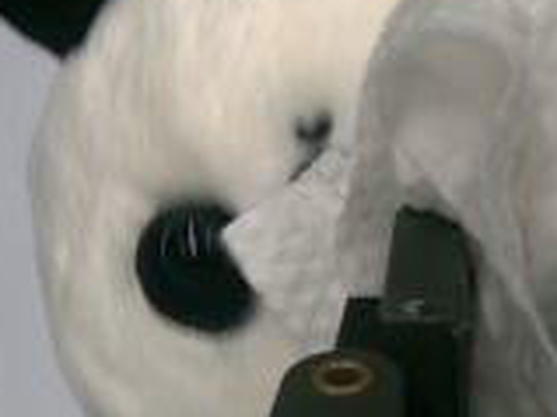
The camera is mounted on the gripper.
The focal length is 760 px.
Q1. what's the real distance the spot at pixel (345, 257) to the spot at pixel (464, 324)
Use cm.
A1. I get 2.5 centimeters.

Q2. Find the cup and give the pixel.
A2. I don't see any cup in this image.

Q3. Locate a white wipe and estimate the distance from the camera (cm).
A3. (537, 131), 7.4 centimeters

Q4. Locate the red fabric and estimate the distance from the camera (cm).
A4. I don't see any red fabric in this image.

